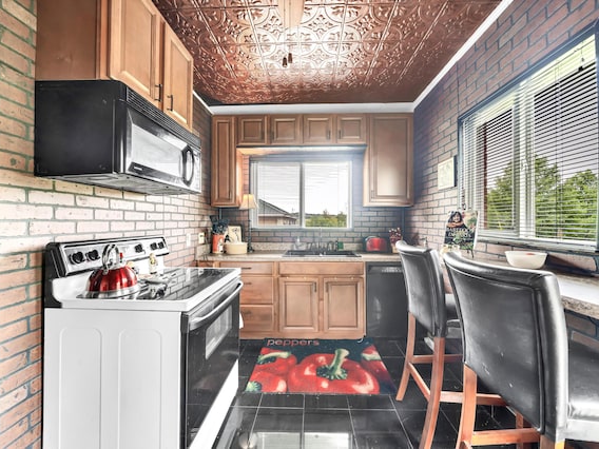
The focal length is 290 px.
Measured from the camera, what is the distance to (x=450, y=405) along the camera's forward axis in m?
1.89

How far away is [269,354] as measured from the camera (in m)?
2.58

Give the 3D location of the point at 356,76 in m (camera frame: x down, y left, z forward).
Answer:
(-1.29, -0.50, 2.51)

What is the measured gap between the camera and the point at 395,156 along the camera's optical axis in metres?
3.10

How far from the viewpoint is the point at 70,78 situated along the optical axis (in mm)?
1237

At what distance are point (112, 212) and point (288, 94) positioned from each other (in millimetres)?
1942

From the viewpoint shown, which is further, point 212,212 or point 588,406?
point 212,212

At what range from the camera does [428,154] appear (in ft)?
9.29

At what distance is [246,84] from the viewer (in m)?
2.67

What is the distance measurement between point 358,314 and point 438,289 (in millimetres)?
1515

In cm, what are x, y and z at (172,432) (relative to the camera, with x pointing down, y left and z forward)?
(84, 51, 118)

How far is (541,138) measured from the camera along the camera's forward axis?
5.01ft

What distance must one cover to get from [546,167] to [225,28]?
207 cm

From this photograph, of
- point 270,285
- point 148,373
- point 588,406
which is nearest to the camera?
point 588,406

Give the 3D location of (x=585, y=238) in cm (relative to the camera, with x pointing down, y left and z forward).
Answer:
(6, -127, 126)

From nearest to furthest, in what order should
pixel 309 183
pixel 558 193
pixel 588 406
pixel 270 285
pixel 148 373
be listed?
pixel 588 406
pixel 148 373
pixel 558 193
pixel 270 285
pixel 309 183

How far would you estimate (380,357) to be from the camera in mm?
2513

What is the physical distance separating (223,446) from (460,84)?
290cm

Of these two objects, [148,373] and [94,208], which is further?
[94,208]

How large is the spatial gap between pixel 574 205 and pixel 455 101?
1.35 meters

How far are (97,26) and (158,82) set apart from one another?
1.25ft

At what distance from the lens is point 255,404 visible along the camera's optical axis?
1.91 meters

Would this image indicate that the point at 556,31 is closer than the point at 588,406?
No
